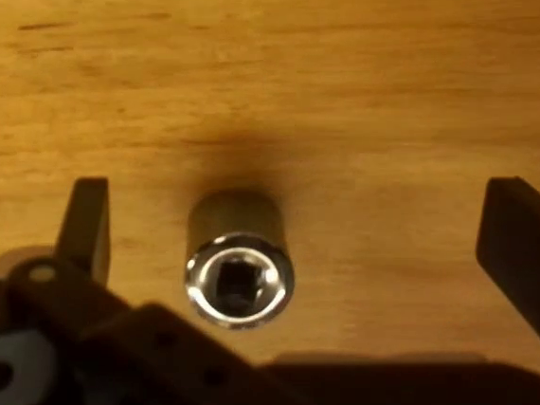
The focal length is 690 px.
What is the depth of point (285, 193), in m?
0.190
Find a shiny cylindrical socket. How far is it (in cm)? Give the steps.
Location: (238, 263)
Endpoints: (239, 190), (239, 328)
Span in the image = 328 - 190 = 138 px
Real span ≈ 3.6 cm
Distance from the camera = focal length · real span / span in the image = 690 · 3.6 / 138 = 18.0 cm
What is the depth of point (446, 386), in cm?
9.2
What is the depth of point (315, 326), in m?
0.203
